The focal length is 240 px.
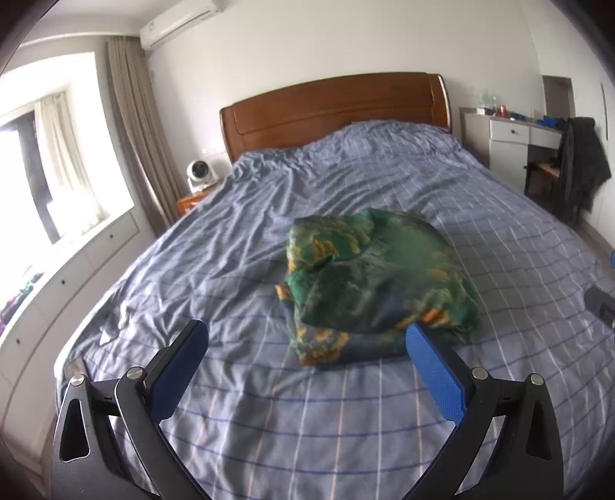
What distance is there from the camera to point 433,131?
111.0 cm

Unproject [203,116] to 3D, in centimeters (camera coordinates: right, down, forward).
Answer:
(-90.1, -123.0, 169.6)

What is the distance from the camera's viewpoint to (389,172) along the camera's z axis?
2.992 feet

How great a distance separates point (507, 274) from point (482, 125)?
4.884 ft

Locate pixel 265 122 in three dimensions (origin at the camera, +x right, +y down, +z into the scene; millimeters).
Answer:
(-296, -982, 1540)

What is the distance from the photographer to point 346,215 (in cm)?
41.1

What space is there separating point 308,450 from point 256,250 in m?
0.444

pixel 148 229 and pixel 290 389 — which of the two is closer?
pixel 290 389

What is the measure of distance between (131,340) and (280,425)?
1.169ft

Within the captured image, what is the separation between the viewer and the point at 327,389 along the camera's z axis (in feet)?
0.844

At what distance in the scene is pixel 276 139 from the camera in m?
1.592

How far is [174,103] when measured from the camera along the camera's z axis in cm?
164.0

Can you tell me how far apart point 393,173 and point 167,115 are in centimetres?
213.5

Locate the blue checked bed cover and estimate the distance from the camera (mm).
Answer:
(268,239), 592 mm

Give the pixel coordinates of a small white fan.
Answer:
[198, 173]

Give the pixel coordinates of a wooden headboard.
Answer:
(334, 112)

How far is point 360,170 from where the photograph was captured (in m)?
0.992

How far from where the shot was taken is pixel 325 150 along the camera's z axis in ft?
4.318

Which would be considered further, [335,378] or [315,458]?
[335,378]

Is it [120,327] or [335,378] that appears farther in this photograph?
[120,327]
